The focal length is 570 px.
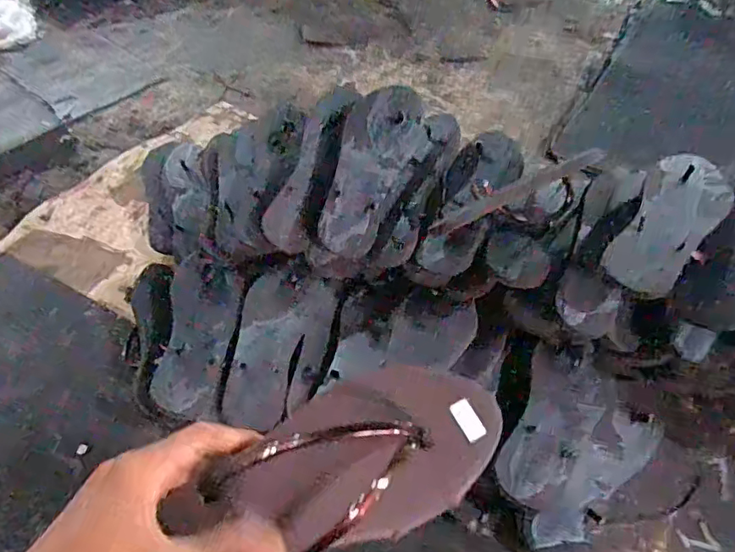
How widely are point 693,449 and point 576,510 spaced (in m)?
0.17

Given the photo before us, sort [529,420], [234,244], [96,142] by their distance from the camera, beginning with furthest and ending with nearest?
[96,142], [234,244], [529,420]

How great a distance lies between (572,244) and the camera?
0.64 meters

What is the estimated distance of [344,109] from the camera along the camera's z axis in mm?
729

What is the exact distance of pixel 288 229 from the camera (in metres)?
0.76

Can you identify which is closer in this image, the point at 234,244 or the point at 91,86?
the point at 234,244

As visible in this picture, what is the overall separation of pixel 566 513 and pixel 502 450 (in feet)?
0.28

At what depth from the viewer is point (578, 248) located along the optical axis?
0.64 m

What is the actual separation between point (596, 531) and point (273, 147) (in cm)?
60.7

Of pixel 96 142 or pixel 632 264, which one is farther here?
pixel 96 142

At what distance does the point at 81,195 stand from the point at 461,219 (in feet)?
2.25

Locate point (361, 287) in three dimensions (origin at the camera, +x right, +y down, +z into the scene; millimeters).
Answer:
(-8, 15, 723)

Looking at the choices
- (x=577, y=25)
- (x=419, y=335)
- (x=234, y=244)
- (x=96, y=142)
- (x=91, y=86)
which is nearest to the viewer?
(x=419, y=335)

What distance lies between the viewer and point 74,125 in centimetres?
109.6

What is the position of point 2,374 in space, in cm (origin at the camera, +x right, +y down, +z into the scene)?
(-48.5, 13.1, 75.5)

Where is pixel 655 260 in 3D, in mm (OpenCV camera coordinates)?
(316, -17, 623)

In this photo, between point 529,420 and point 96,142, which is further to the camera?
point 96,142

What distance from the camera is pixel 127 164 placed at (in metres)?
1.02

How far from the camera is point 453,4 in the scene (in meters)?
1.41

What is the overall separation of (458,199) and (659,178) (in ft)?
0.75

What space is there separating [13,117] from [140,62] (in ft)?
1.08

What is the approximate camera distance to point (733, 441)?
0.63m

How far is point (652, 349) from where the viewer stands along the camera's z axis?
0.65 m
